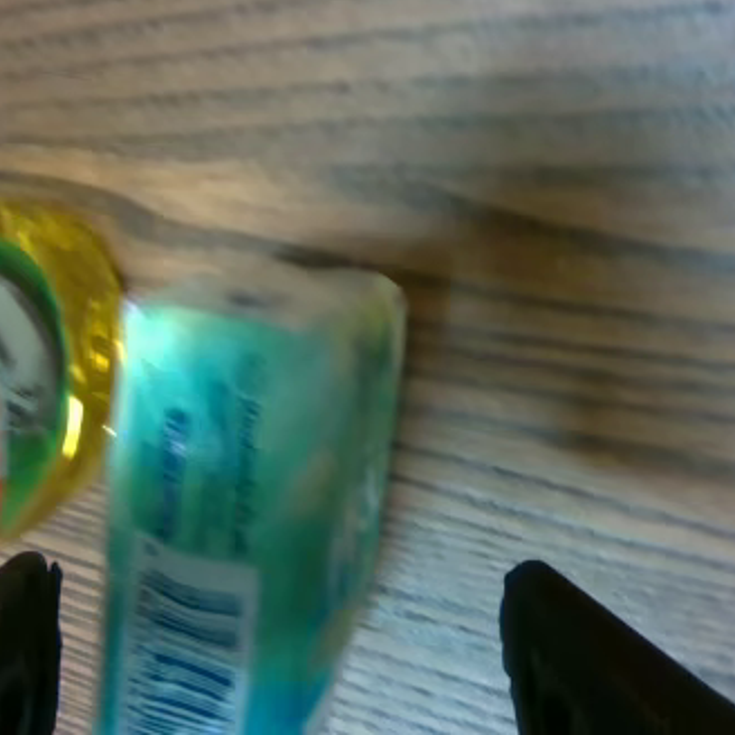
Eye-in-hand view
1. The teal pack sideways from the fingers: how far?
left: 5mm
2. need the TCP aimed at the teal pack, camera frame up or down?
up
